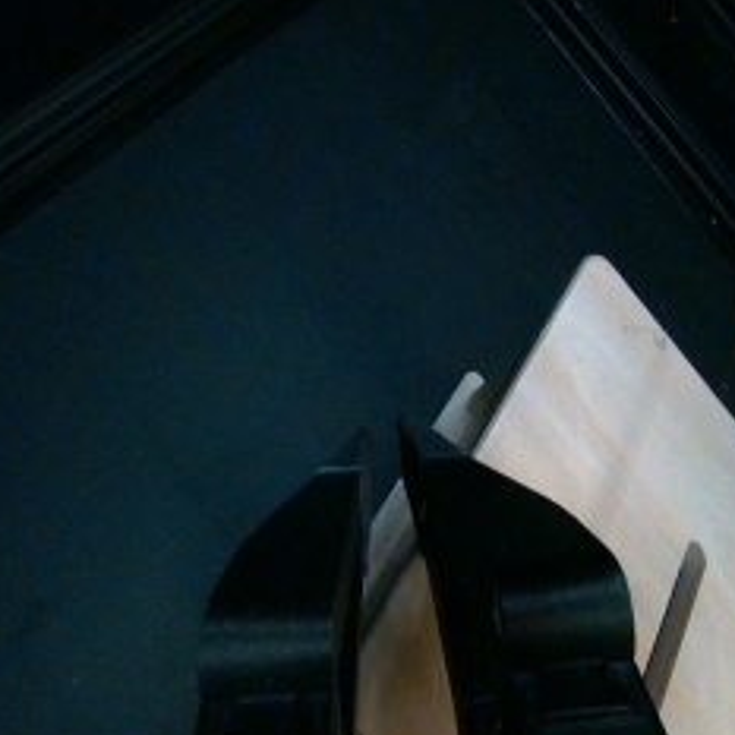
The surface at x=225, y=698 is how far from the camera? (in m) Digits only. 0.069
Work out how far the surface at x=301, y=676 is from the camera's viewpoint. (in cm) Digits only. 6.9
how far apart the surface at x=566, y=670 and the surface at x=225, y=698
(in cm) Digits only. 4.9
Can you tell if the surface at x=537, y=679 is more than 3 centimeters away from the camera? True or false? true
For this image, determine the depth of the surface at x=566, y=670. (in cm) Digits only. 7.0
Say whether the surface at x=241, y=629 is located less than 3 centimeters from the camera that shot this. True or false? false
